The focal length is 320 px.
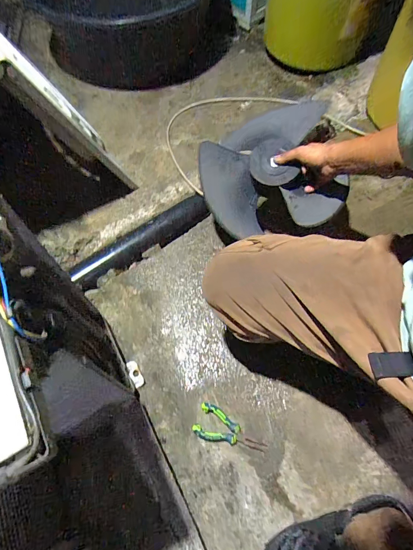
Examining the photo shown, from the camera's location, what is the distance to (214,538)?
23.30 inches

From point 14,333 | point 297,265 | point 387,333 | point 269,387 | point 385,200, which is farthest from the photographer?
point 385,200

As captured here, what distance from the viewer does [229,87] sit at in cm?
135.3

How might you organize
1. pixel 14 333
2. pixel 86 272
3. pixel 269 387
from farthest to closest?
pixel 86 272 > pixel 269 387 > pixel 14 333

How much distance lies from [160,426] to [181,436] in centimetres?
4.9

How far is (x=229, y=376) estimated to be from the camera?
0.761 metres

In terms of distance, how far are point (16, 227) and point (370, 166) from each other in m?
0.597

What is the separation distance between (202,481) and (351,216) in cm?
83.3

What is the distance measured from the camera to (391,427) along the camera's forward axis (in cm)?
71.1

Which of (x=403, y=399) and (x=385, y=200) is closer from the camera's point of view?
(x=403, y=399)

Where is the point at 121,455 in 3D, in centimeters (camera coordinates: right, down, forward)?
(-16.0, 34.1, 61.0)

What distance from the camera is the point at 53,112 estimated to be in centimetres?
70.7

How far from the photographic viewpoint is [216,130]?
1.156 metres

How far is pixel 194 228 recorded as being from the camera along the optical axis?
0.949 m

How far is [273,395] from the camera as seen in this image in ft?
2.438

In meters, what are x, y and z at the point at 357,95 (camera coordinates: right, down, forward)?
(0.557, -0.663, 1.188)

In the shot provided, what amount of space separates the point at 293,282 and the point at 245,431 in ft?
1.273

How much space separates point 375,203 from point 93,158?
0.846m

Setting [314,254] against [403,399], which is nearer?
[403,399]

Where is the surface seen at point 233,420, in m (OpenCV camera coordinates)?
(0.060, 0.322, 0.714)

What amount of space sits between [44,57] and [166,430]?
167.2 centimetres

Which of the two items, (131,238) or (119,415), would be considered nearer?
(119,415)

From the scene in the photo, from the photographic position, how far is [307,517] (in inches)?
25.28
